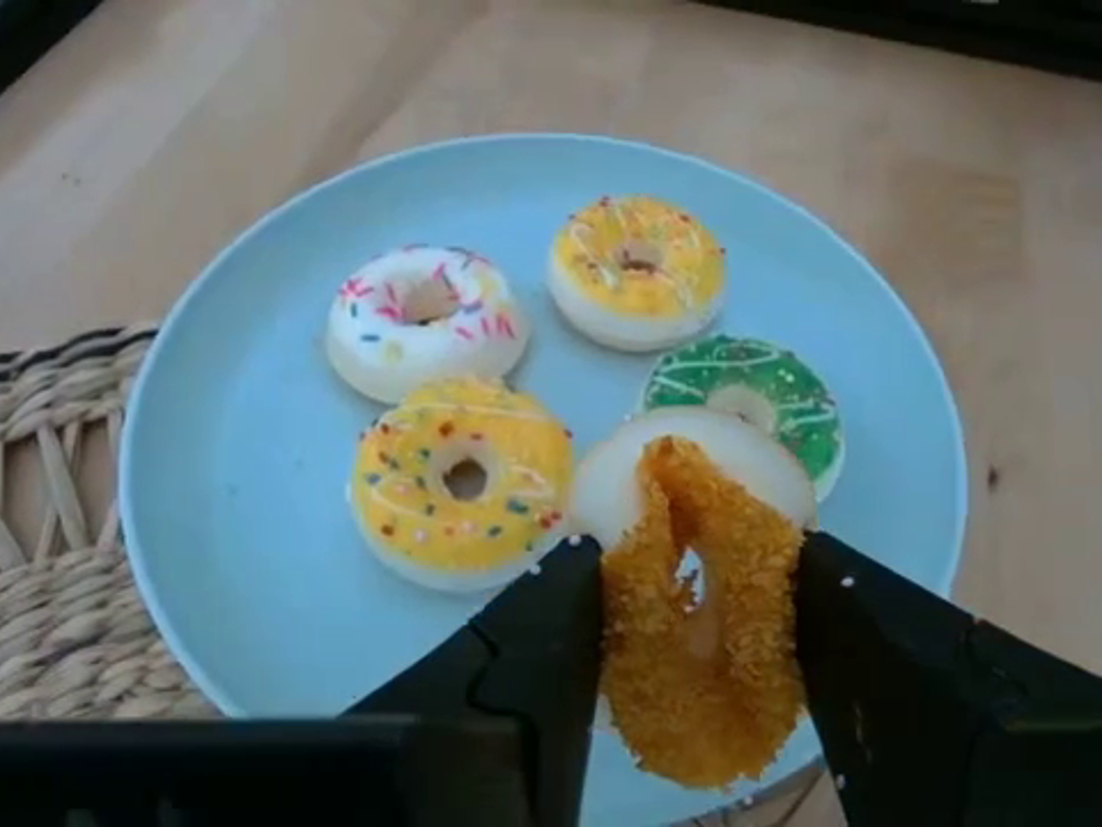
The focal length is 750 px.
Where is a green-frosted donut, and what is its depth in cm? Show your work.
Pixel: (738, 375)
Opposite edges: (665, 354), (842, 442)
Size in the image = sqrt((842 - 665)^2 + (442 - 354)^2) = 198 px
Physical size: about 4.1 cm
Distance = focal length * physical size / size in the image = 750 * 4.1 / 198 = 15.5 cm
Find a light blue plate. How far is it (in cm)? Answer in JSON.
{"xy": [288, 619], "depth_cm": 13.9}
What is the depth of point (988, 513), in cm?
16.9
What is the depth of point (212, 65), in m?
0.233
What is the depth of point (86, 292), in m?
0.187
